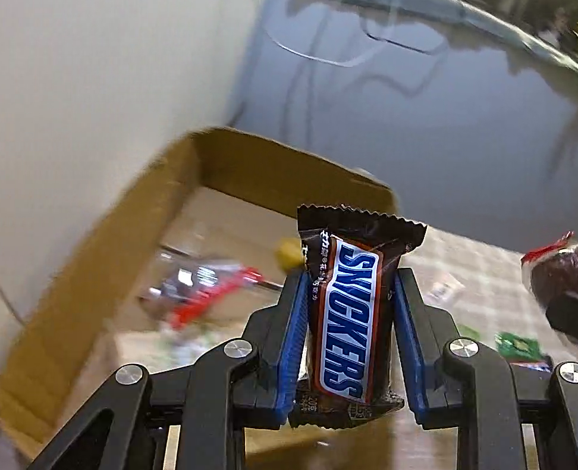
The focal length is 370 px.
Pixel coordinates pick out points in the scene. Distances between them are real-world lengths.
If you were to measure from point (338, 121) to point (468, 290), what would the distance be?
0.50m

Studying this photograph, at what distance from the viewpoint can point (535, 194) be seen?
2.382 ft

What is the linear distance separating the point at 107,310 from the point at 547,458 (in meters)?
0.22

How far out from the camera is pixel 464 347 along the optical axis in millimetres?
77

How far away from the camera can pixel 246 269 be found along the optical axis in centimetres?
18.9

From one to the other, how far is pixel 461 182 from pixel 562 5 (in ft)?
3.04

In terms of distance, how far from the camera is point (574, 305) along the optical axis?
121 millimetres

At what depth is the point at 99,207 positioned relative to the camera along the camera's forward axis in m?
0.26

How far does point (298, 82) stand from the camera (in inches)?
26.28

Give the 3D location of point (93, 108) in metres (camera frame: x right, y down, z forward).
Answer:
(-0.131, -0.076, 0.205)

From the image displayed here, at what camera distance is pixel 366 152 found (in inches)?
29.37

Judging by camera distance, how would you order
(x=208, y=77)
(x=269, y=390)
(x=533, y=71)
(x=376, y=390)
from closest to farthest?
(x=269, y=390) → (x=376, y=390) → (x=208, y=77) → (x=533, y=71)

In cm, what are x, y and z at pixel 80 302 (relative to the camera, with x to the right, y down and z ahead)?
(-11.5, 4.0, 17.4)

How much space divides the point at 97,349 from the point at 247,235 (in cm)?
14.5

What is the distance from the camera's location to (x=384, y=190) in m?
0.27

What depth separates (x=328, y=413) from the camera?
103 millimetres

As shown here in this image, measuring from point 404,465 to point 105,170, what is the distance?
0.936 ft

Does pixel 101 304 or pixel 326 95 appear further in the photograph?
pixel 326 95

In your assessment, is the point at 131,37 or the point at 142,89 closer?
the point at 131,37

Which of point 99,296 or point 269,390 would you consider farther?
point 99,296

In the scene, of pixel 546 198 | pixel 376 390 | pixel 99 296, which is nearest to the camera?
pixel 376 390

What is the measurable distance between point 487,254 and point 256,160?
0.25 meters

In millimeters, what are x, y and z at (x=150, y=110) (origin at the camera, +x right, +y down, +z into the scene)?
(-127, -105, 296)
